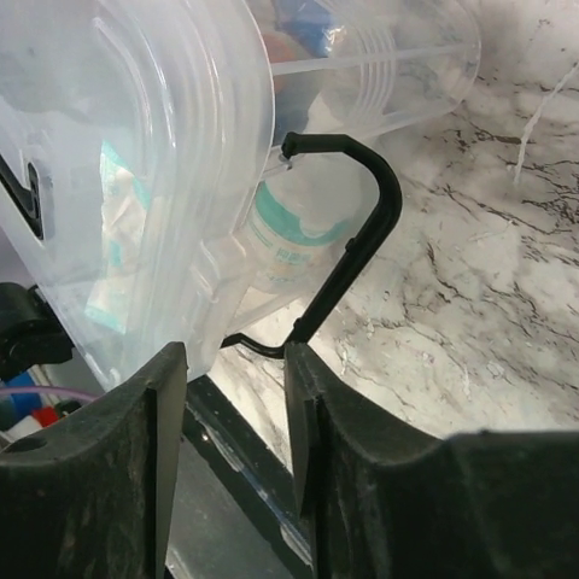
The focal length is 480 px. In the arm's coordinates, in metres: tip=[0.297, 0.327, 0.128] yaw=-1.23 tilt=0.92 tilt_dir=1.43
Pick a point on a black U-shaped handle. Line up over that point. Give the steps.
Black U-shaped handle: pixel (27, 198)
Going straight down, the gripper lands at: (321, 306)
Gap right in the image ≈ -0.098 m
Gap up in the image ≈ 0.031 m
Image right, in the arm's axes = (cos(yaw), sin(yaw)) = (cos(-1.23), sin(-1.23)) = (0.334, -0.942)
Image up, in the arm's axes = (-sin(yaw), cos(yaw)) = (0.942, 0.334)
Move = gap right × image right + gap up × image up = -0.098 × (0.334, -0.942) + 0.031 × (0.942, 0.334) = (-0.004, 0.103) m
New position = tip + move = (0.297, 0.327) + (-0.004, 0.103) = (0.293, 0.430) m
Distance to move = √((-0.004)² + 0.103²) = 0.103 m
Already lined up (within 0.02 m)? 0.103 ≥ 0.02, so no
